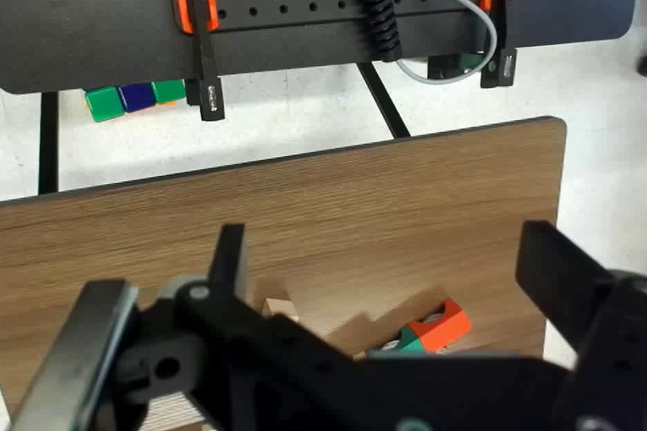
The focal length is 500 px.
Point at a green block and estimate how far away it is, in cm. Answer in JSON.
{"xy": [113, 109], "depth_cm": 104.3}
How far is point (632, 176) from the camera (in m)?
1.69
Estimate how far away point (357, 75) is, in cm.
136.2
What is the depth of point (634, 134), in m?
1.64
